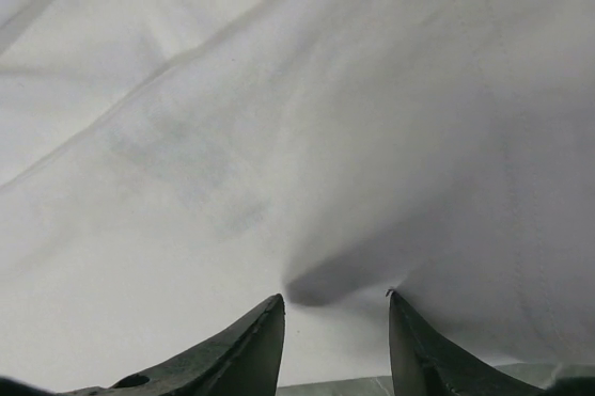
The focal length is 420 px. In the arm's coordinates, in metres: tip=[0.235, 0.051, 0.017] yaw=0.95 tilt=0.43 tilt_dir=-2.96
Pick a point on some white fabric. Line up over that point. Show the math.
White fabric: pixel (209, 157)
Where the gripper would land: (343, 291)
Gap right in the image ~ -0.047 m
Gap up in the image ~ 0.046 m
Image right, in the arm's axes = (cos(yaw), sin(yaw)) = (cos(0.95), sin(0.95)) = (0.582, 0.813)
Image up, in the arm's axes = (-sin(yaw), cos(yaw)) = (-0.813, 0.582)
Move = gap right * image right + gap up * image up = -0.047 * (0.582, 0.813) + 0.046 * (-0.813, 0.582) = (-0.065, -0.011) m
Target = tip + move = (0.235, 0.051) + (-0.065, -0.011) = (0.170, 0.040) m
Length of the move = sqrt((-0.065)**2 + (-0.011)**2) = 0.066 m
Already lined up (within 0.02 m)? 0.066 >= 0.02, so no
